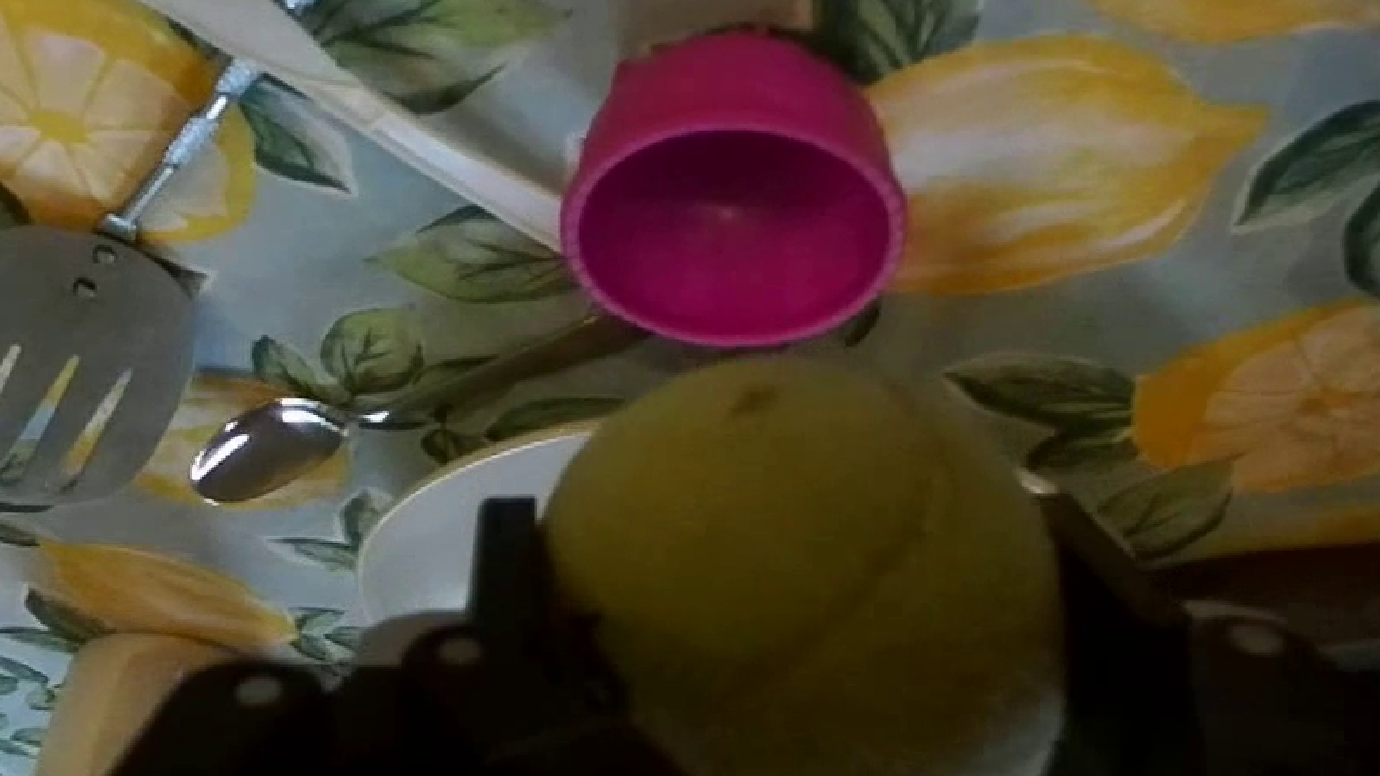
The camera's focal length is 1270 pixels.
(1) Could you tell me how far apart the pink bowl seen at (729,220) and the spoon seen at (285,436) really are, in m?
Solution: about 0.143m
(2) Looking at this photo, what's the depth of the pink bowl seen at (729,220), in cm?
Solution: about 24.3cm
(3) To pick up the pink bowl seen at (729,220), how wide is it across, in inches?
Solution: about 2.2in
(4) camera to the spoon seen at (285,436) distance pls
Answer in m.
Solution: about 0.331m
